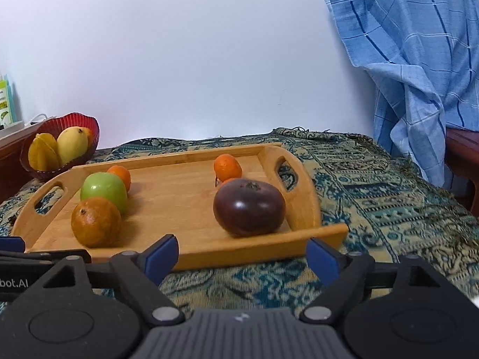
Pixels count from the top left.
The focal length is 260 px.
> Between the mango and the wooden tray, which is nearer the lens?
the wooden tray
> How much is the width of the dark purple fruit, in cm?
around 6.5 cm
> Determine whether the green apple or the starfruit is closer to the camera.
the green apple
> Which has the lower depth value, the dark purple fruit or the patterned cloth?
the dark purple fruit
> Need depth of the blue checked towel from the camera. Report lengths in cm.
around 50.0 cm
